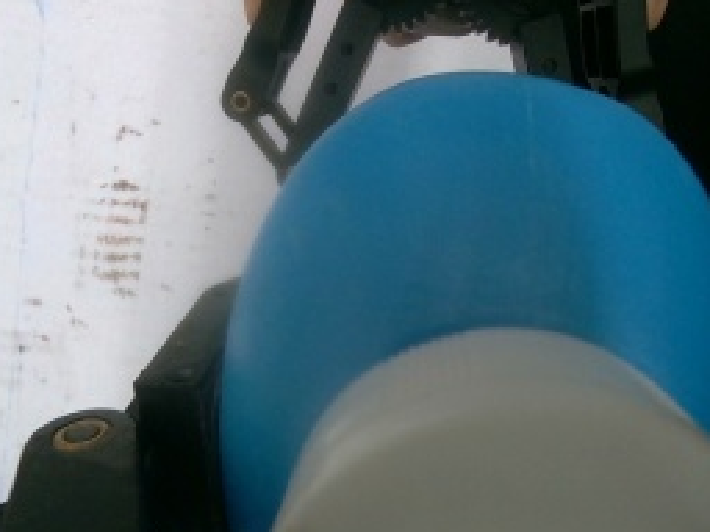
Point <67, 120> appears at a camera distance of 37.9 centimeters.
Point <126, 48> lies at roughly 37.4 centimeters from the camera.
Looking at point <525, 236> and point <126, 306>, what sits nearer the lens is point <525, 236>.
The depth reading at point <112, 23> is 37.3 centimeters.
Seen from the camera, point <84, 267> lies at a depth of 38.4 centimeters.
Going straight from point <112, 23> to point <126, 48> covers 1.7 centimeters.
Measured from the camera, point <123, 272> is 38.3 centimeters away.
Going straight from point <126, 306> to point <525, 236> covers 34.9 centimeters.
